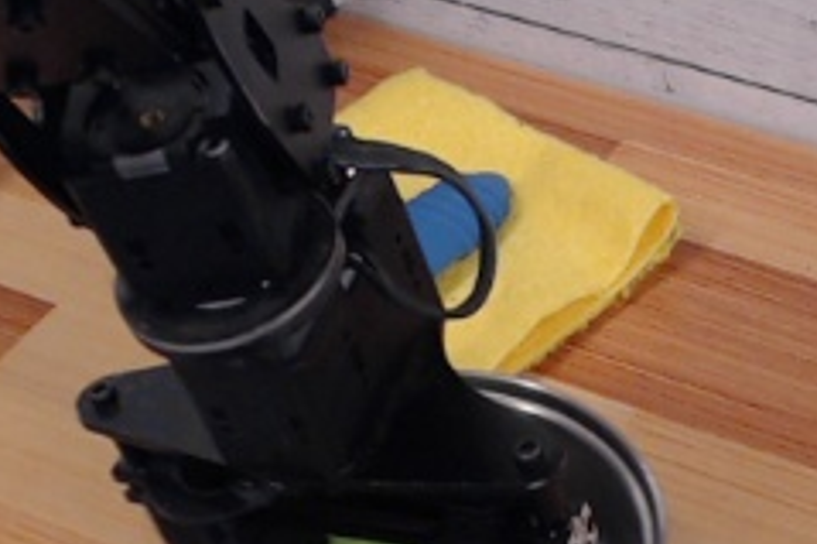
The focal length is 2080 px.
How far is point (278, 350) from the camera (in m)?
0.351
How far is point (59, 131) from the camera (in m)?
0.341
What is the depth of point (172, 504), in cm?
40.4
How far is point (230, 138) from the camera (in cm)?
32.3
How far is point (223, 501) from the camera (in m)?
0.411
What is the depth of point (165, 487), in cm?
40.6
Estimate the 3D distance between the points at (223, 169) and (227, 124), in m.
0.007
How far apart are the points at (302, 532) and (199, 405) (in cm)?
7.3
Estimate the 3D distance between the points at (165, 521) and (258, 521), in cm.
2.6
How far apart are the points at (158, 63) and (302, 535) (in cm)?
16.2
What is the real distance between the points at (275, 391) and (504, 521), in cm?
5.1
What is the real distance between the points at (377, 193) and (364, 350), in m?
0.028
